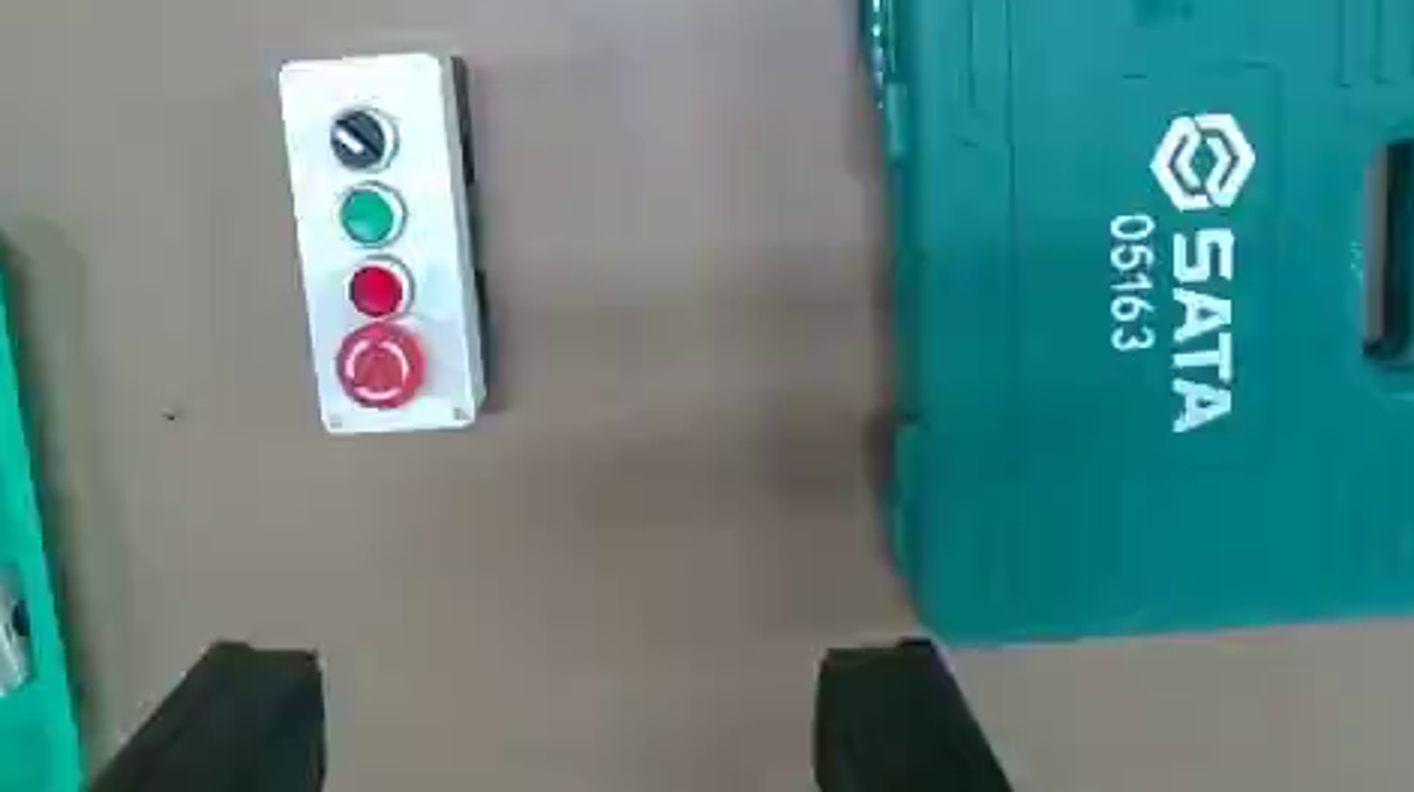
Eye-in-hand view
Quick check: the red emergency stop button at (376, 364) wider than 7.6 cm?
no
